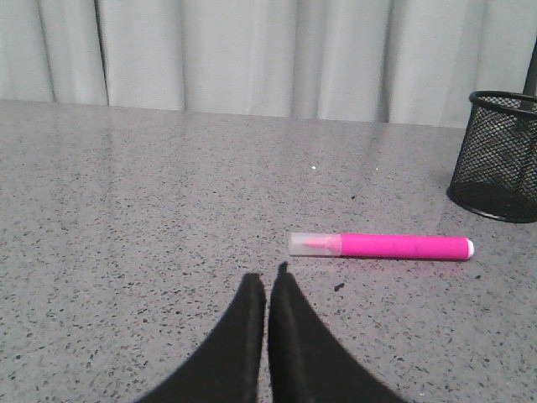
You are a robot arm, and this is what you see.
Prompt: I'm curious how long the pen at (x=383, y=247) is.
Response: 0.132 meters

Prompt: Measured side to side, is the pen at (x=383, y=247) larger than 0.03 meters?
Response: Nope

